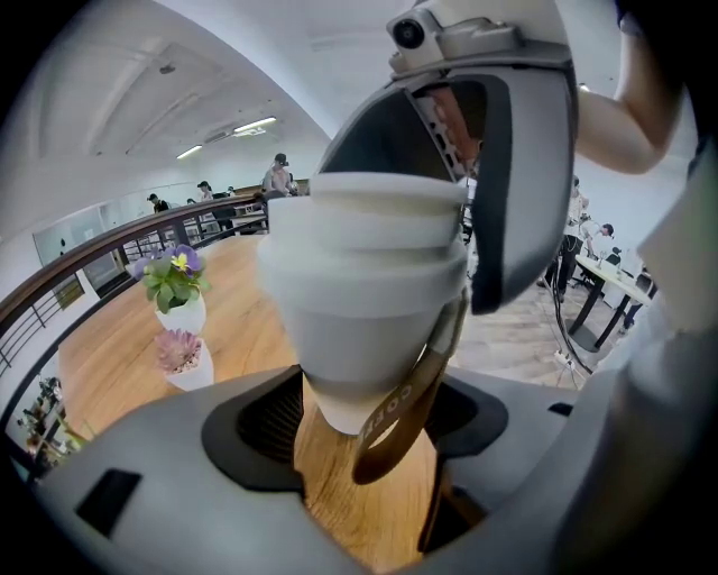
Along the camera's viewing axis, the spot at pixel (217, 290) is 0.350 m out.
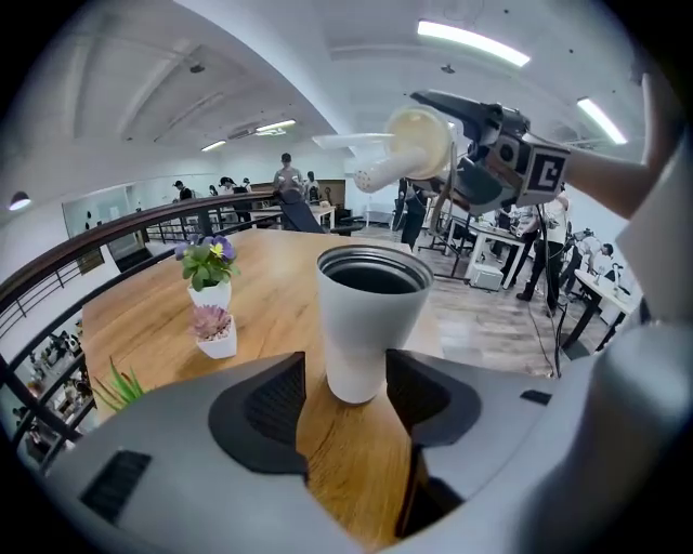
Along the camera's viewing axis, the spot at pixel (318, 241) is 0.754 m out.
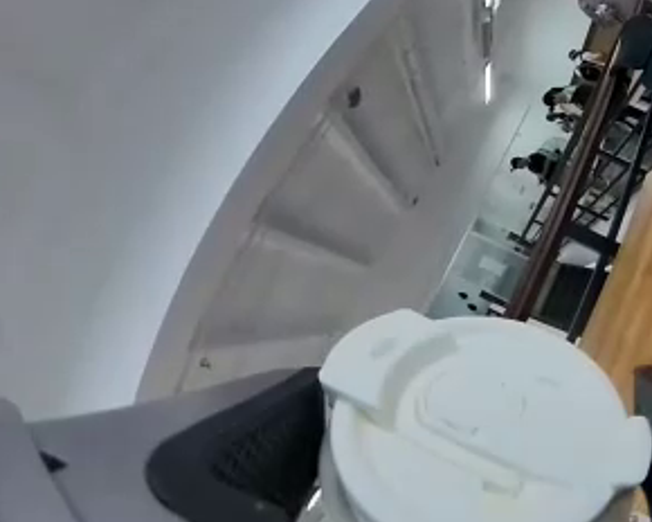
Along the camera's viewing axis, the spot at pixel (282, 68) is 1.484 m out.
